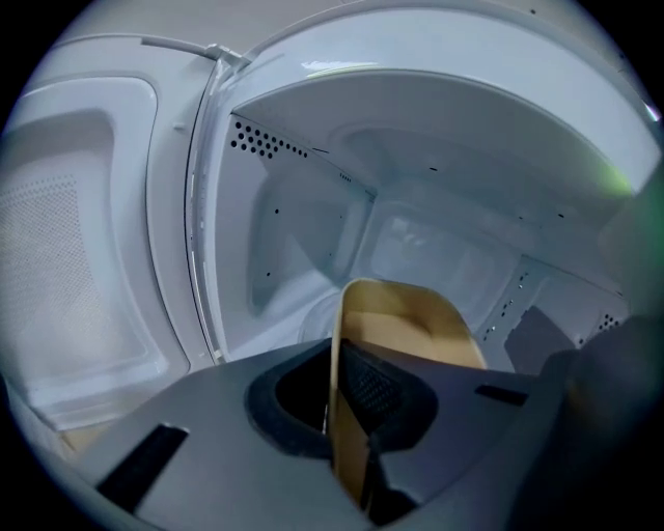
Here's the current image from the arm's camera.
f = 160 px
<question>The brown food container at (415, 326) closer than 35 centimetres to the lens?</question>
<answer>yes</answer>
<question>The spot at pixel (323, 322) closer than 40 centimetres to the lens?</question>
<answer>yes</answer>
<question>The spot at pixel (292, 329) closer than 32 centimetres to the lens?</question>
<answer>yes</answer>
